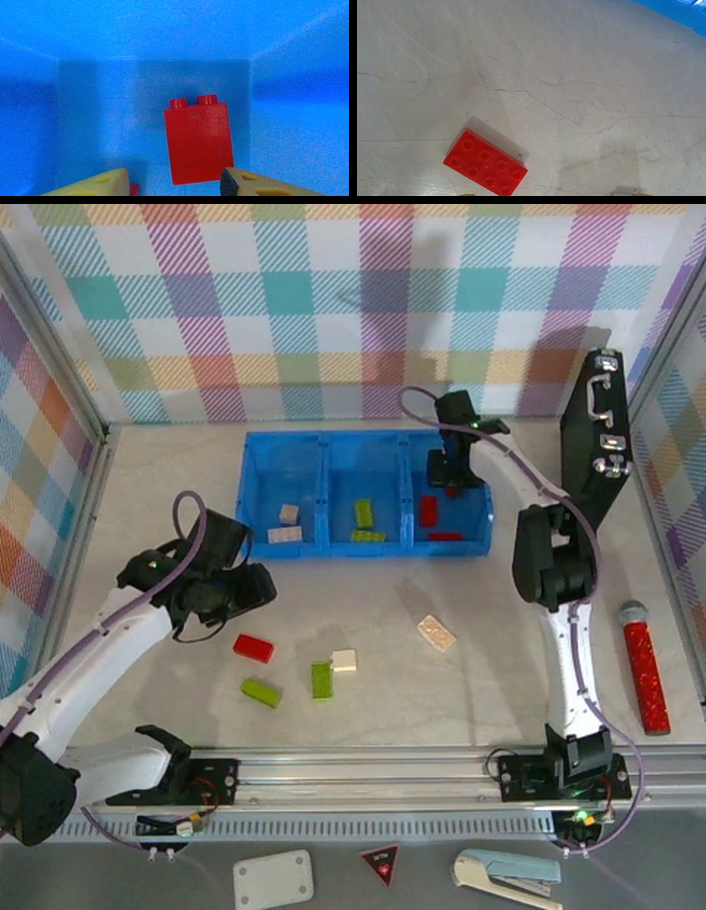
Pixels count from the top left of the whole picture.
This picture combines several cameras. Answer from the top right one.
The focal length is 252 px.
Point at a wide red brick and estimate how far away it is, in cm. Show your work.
Pixel: (485, 163)
Endpoints: (454, 145), (518, 185)
Size in pixels = √((518 - 454)² + (185 - 145)²) = 75 px
True size ≈ 6.3 cm
Distance from the camera = focal length × true size / size in pixels = 252 × 6.3 / 75 = 21.2 cm
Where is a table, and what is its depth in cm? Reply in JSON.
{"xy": [543, 54], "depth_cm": 23.1}
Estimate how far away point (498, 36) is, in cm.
21.8
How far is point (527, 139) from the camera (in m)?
0.235
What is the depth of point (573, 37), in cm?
23.7
